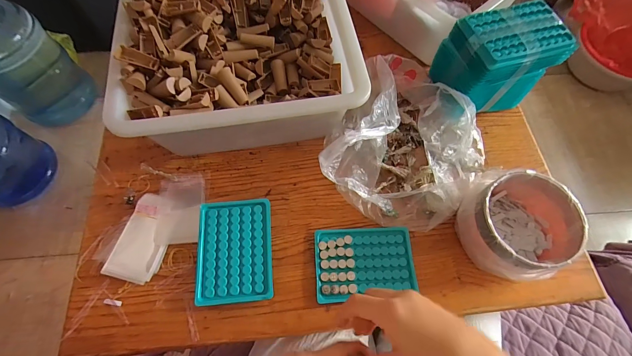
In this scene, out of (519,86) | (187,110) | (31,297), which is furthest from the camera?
(31,297)

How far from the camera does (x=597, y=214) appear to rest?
1.039m

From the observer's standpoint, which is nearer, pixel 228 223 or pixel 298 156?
pixel 228 223

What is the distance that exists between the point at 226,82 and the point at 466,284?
0.414m

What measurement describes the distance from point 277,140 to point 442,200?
0.855 feet

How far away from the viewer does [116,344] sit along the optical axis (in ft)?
1.197

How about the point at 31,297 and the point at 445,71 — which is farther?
the point at 31,297

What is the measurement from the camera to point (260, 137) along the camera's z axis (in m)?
0.463

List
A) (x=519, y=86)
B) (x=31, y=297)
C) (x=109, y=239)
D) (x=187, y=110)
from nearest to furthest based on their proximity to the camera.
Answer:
(x=187, y=110) → (x=109, y=239) → (x=519, y=86) → (x=31, y=297)

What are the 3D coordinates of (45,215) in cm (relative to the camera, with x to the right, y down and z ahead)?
(-92.7, 12.8, 101.6)

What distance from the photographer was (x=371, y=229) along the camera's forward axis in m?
0.421

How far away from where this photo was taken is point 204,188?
1.456ft

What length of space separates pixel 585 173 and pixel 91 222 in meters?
1.461

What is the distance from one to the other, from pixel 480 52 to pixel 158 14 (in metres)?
0.424

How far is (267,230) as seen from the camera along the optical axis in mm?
407

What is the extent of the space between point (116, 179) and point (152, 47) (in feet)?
0.657

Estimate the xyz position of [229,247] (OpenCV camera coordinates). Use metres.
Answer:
(-0.116, 0.092, 0.396)

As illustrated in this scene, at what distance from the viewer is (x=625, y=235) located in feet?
3.225

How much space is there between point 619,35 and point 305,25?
4.320 ft

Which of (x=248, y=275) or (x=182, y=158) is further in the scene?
(x=182, y=158)

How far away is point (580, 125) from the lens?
1.105m

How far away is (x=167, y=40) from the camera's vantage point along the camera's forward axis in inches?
15.46

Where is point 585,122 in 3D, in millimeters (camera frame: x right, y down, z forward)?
(1005, -207, 1105)
